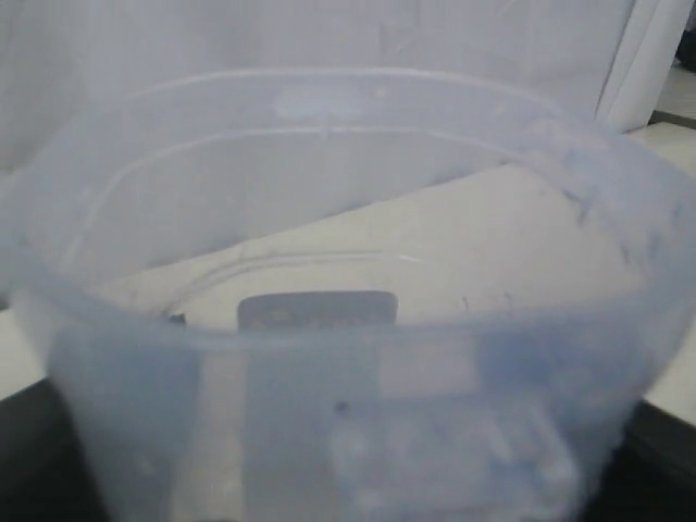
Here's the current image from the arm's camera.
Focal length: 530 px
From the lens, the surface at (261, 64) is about 17.3 inches away.
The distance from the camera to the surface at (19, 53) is 13.1 inches.
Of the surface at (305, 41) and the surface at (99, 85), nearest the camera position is the surface at (99, 85).
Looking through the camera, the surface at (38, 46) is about 13.3 inches away.
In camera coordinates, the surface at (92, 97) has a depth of 14.6 inches.
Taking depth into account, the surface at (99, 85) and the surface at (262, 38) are 5.1 inches apart.
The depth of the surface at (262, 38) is 16.9 inches.
